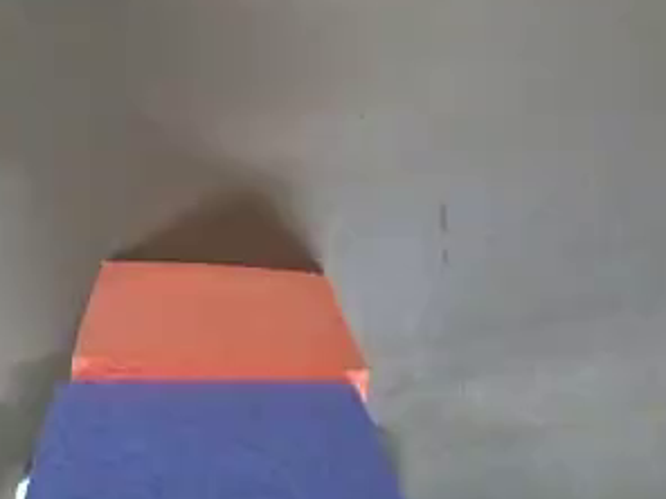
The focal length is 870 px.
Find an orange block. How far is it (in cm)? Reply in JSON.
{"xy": [163, 320], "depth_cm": 19.8}
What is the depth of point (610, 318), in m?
0.244
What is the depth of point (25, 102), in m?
0.216
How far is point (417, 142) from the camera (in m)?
0.225
